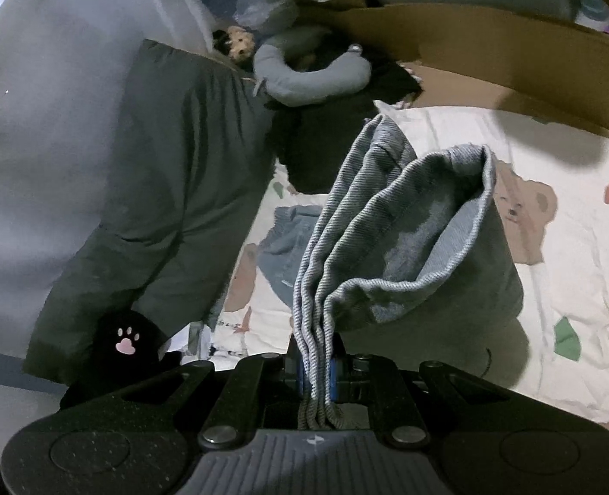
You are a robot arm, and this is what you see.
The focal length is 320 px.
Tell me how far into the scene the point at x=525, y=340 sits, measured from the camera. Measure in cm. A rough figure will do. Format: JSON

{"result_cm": 42}

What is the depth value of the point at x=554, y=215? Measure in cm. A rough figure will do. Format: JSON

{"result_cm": 43}

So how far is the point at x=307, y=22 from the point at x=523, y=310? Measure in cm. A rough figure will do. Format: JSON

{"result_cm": 82}

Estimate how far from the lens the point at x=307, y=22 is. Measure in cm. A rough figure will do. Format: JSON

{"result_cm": 70}

